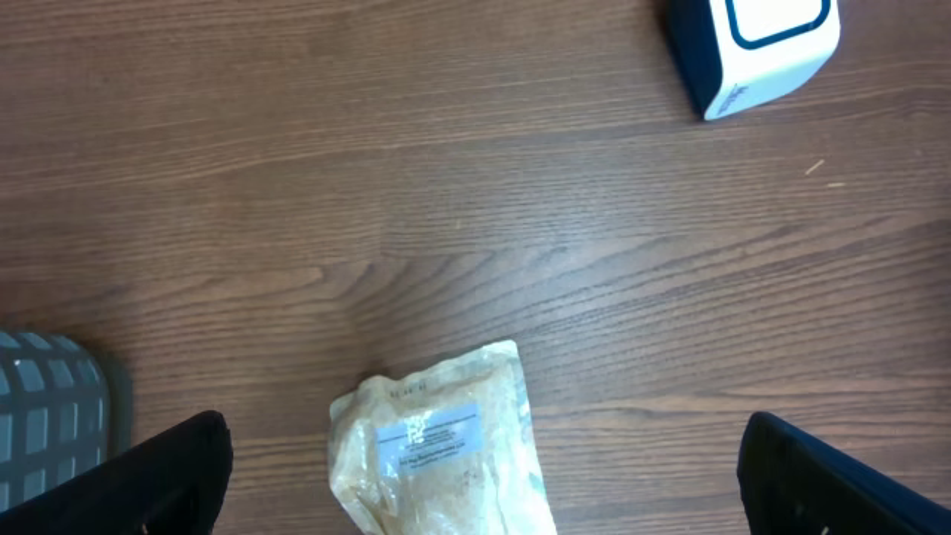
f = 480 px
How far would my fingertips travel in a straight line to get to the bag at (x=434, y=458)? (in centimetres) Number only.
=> 25.1
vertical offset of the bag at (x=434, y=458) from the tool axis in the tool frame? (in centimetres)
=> 18.6 down
